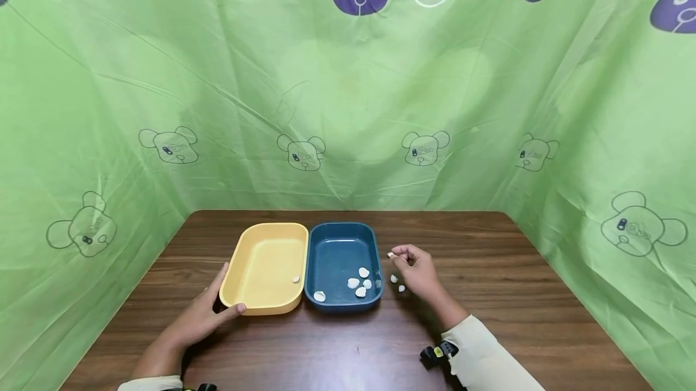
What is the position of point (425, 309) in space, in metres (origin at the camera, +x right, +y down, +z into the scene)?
(0.162, 0.274, 0.545)

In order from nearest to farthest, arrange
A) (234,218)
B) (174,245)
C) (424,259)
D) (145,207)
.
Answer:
1. (424,259)
2. (145,207)
3. (174,245)
4. (234,218)

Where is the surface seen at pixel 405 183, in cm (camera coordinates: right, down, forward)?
(16.0, -3.7, 73.6)

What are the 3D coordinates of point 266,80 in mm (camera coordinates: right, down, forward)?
(-174, -267, 529)

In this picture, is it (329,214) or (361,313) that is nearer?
(361,313)

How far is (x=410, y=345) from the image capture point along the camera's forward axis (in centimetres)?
48.2

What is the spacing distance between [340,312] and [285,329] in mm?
113

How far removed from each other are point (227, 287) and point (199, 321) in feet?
0.280

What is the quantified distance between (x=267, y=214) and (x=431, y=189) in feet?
1.685

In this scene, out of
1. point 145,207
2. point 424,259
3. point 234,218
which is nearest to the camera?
point 424,259

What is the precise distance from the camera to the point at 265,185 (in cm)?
72.9

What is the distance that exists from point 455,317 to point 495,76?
21.45 inches

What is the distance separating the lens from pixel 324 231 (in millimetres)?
654

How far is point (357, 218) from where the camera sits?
79.8cm

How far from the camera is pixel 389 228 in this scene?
753 millimetres

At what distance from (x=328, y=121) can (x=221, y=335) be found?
1.762ft

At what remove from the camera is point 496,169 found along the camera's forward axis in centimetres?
73.1

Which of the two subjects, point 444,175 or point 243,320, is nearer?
point 243,320

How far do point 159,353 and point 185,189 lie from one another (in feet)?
1.500

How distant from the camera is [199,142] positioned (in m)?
0.633

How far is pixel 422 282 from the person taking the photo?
1.520ft

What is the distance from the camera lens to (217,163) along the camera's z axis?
664 mm

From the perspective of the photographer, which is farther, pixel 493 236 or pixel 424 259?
pixel 493 236
